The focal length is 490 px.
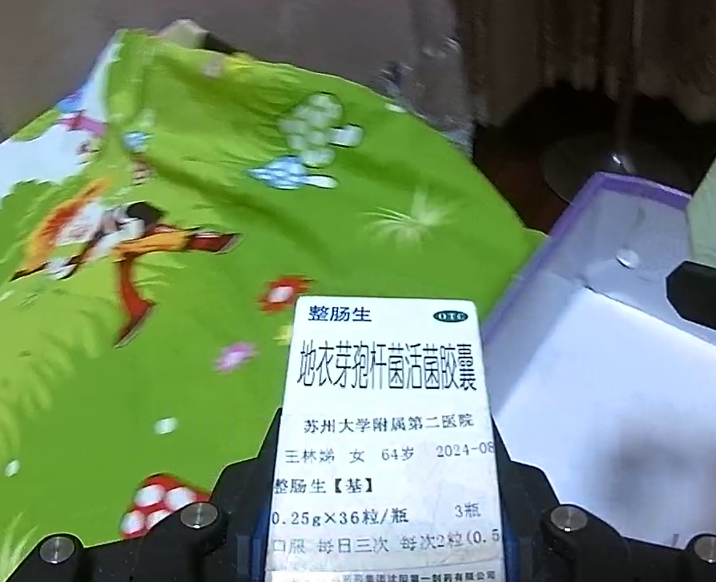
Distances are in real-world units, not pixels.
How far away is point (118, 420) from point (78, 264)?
0.588 ft

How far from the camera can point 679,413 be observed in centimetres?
29.1

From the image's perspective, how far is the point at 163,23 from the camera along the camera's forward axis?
0.58 meters

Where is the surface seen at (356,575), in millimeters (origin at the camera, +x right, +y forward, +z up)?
(-1, 71, -46)

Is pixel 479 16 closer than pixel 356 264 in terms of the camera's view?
No

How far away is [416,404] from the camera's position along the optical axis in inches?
3.60

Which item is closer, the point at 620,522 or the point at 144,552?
the point at 144,552

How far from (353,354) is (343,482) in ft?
0.09

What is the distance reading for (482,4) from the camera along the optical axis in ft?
3.32

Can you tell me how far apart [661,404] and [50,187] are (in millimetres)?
634

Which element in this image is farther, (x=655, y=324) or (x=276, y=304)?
(x=655, y=324)

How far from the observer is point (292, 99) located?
1.162 ft

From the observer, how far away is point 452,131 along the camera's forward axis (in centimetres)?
111.4

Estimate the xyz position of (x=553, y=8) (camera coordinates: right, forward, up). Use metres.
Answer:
(0.587, 1.249, 0.868)

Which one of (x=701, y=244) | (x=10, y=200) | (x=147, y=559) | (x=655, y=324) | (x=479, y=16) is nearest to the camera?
(x=147, y=559)

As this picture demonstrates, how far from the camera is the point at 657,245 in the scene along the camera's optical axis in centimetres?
31.4

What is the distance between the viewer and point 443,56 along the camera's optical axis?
3.138 feet

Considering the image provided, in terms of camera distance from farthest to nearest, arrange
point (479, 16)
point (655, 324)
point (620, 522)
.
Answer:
1. point (479, 16)
2. point (655, 324)
3. point (620, 522)

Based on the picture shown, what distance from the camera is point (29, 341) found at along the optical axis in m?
0.32

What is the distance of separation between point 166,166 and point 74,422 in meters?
0.24

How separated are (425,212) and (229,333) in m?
0.15

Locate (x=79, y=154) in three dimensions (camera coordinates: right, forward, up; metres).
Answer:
(-0.329, 0.500, 0.159)

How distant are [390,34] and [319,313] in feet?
2.79
